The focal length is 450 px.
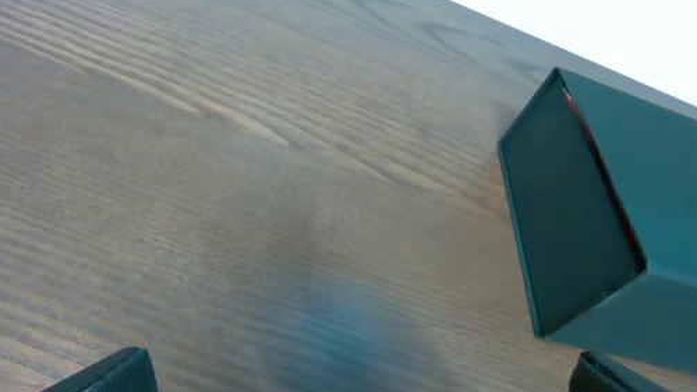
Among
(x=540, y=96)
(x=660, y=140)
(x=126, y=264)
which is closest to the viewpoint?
(x=126, y=264)

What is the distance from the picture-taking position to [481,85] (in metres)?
0.448

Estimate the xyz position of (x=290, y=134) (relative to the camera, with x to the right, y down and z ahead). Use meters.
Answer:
(-0.040, -0.042, 0.319)

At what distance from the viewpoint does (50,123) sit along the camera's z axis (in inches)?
10.36

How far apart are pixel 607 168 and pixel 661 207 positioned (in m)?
0.035

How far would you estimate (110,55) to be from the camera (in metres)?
0.314

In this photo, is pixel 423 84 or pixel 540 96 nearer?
pixel 540 96

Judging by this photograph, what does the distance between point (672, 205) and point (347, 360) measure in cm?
20.0

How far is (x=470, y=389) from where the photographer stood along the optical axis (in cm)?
23.6

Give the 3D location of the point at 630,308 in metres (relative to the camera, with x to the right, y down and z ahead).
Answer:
(0.150, 0.060, 0.233)

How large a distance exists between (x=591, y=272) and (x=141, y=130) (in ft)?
0.901

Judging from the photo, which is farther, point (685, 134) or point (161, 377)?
point (685, 134)

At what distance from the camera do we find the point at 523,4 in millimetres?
579

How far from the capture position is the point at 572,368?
264mm

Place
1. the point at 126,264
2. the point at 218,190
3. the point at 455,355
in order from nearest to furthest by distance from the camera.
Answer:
the point at 126,264, the point at 455,355, the point at 218,190

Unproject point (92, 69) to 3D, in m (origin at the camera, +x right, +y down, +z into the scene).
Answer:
(-0.167, -0.083, 0.301)

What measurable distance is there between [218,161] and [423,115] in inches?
7.17

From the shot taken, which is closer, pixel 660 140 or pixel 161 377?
pixel 161 377

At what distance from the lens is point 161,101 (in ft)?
0.988

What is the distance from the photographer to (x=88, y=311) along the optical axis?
8.03 inches

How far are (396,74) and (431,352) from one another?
258 mm

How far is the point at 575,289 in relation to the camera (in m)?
0.250

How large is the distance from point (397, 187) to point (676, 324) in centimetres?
18.3
